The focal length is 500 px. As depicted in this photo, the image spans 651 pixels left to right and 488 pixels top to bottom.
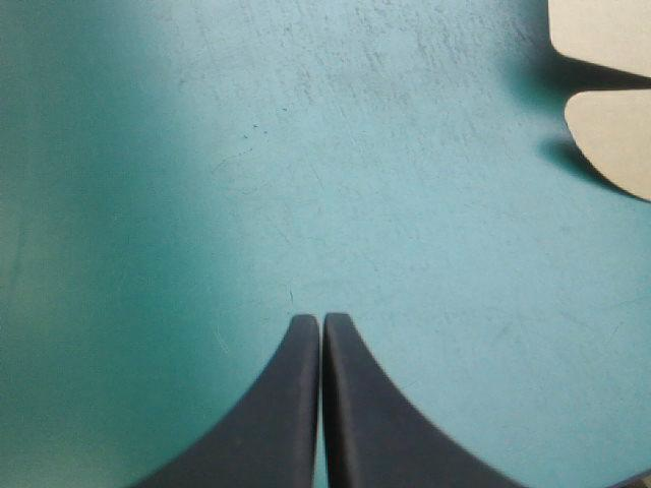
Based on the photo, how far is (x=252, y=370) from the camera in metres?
0.32

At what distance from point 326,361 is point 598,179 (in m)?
0.38

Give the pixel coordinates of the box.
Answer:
(610, 141)

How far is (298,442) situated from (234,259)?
286mm

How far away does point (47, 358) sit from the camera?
1.016 ft

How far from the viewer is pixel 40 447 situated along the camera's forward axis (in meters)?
0.29

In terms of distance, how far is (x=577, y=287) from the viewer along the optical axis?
36.1 cm

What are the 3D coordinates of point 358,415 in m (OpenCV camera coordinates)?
(0.006, 0.029, 0.076)

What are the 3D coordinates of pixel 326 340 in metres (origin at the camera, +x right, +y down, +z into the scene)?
(0.001, 0.025, 0.102)

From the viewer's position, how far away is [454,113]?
0.42m

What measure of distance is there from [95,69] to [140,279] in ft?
0.63

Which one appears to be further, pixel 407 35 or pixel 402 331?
pixel 407 35

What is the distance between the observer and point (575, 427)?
0.32 meters

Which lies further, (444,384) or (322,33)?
(322,33)

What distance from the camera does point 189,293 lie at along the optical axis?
13.17 inches

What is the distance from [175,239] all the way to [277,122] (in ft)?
0.41

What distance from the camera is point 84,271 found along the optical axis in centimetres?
33.7

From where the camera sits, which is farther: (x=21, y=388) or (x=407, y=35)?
(x=407, y=35)
